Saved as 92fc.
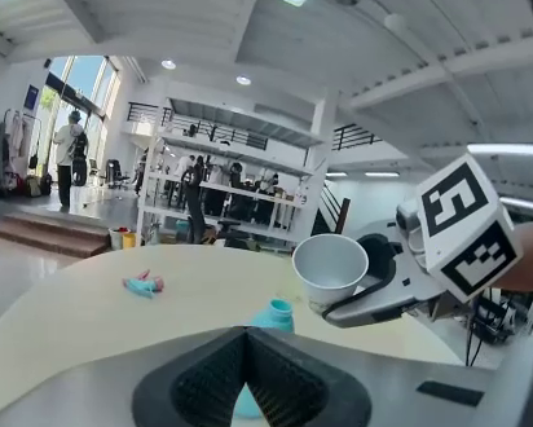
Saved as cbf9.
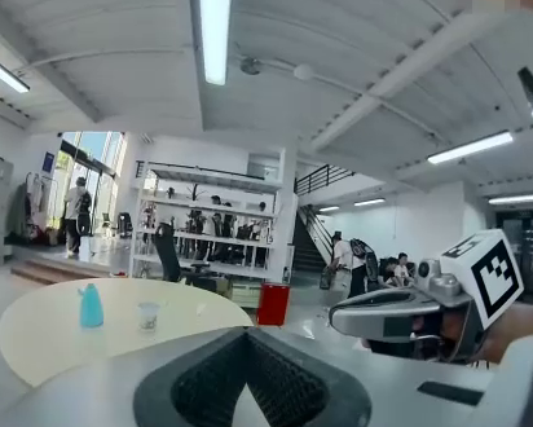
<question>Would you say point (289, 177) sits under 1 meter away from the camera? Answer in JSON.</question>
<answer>{"answer": false}</answer>
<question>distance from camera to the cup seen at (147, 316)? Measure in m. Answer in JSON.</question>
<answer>{"answer_m": 0.5}</answer>
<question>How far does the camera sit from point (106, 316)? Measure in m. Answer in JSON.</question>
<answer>{"answer_m": 0.5}</answer>
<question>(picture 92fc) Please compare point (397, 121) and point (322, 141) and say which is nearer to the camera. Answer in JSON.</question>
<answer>{"answer": "point (322, 141)"}</answer>
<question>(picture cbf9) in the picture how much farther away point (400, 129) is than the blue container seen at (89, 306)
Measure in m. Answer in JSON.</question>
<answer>{"answer_m": 2.1}</answer>
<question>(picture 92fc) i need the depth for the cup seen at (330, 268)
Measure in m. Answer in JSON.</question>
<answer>{"answer_m": 0.2}</answer>
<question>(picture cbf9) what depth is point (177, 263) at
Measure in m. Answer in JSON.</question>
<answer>{"answer_m": 2.1}</answer>
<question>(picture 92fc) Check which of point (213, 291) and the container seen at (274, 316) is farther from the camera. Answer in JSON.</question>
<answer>{"answer": "point (213, 291)"}</answer>
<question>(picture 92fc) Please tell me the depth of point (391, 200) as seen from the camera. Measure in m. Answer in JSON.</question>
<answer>{"answer_m": 5.3}</answer>
